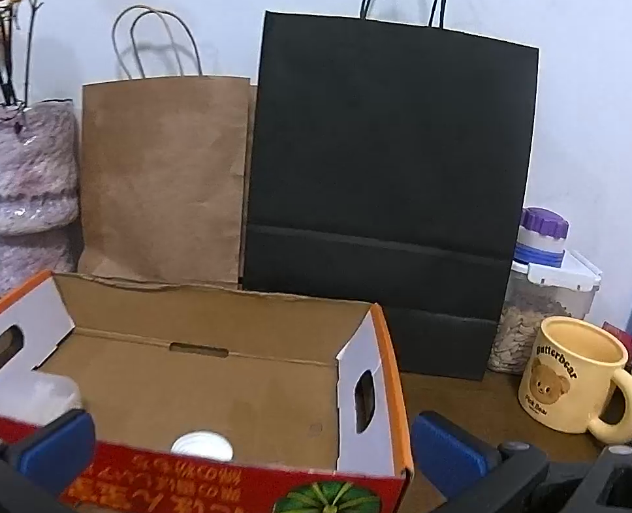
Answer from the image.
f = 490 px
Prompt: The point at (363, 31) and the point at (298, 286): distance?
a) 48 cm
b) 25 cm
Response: b

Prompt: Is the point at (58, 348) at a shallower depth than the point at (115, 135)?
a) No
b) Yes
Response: b

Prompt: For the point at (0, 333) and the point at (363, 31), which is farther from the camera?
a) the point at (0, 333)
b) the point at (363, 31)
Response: b

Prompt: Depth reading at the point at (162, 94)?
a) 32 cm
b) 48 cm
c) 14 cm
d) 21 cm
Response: b

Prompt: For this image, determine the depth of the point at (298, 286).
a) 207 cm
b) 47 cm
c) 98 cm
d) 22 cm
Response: b

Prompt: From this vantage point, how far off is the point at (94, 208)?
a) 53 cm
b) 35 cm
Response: a

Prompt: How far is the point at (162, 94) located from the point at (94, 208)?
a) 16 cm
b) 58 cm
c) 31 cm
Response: a

